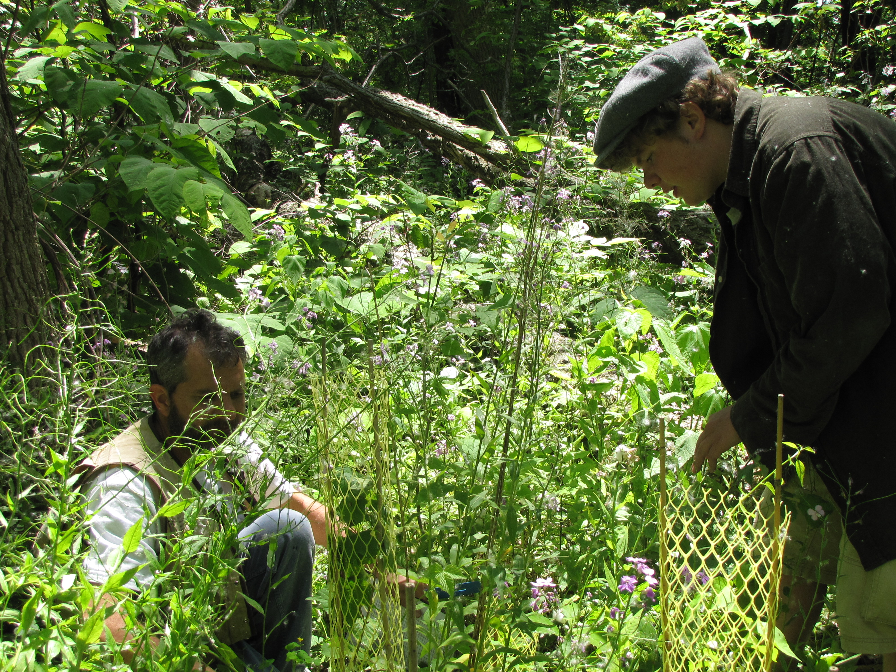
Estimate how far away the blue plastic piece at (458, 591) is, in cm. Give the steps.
Opposite edges: (436, 594), (481, 585)
Physical span ~ 10.1 cm
Apparent span = sqrt((481 - 436)**2 + (594 - 585)**2) = 46 px
Focal length ~ 700 px
Depth = focal length * physical span / apparent span = 700 * 10.1 / 46 = 153.7 cm
